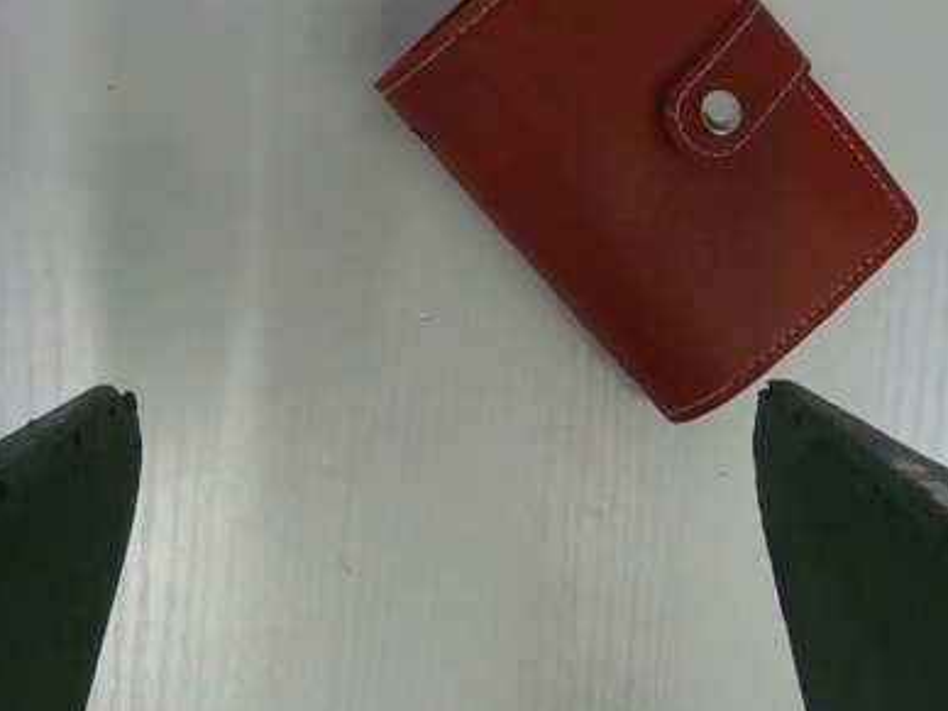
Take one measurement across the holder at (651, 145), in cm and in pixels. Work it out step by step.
True span ~ 7.4 cm
Opposite edges: (527, 260), (785, 32)
Apparent span = sqrt((785 - 527)**2 + (260 - 32)**2) = 344 px
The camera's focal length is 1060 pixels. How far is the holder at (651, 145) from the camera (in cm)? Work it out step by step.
Depth = focal length * true span / apparent span = 1060 * 7.4 / 344 = 22.8 cm
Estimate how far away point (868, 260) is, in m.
0.23
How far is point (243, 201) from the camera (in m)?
0.24
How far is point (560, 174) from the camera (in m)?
0.22
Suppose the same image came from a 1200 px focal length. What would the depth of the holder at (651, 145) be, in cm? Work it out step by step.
Depth = focal length * true span / apparent span = 1200 * 7.4 / 344 = 25.8 cm
